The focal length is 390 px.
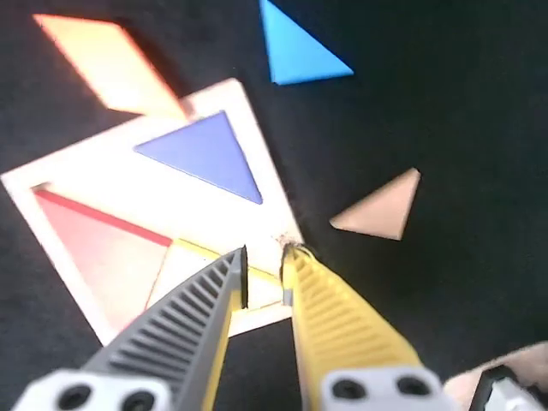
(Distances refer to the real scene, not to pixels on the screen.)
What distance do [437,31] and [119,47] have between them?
133 millimetres

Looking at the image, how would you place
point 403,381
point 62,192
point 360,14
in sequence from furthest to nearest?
point 62,192, point 360,14, point 403,381

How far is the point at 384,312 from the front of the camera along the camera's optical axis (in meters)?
0.21

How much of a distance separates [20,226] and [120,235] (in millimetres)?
49

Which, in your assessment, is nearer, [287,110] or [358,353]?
[358,353]

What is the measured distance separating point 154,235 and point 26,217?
62mm

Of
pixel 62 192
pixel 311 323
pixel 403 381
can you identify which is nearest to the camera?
pixel 403 381

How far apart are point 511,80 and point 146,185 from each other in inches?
6.69

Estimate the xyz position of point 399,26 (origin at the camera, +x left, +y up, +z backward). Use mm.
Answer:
(-56, 73, -164)

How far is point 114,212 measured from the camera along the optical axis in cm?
18.8

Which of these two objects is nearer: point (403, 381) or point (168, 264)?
point (403, 381)

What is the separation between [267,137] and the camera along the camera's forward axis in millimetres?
180

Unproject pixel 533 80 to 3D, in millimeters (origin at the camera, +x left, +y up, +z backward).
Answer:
(-118, 53, -171)

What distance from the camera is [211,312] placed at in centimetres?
9.6

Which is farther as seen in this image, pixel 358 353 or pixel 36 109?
pixel 36 109

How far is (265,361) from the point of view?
219 millimetres

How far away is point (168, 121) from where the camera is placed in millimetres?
172

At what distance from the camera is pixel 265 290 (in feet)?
0.66

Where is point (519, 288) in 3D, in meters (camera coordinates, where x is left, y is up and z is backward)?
(-0.133, -0.046, -0.205)

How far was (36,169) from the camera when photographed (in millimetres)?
183

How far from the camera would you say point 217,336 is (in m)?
0.10

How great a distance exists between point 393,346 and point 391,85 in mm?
122
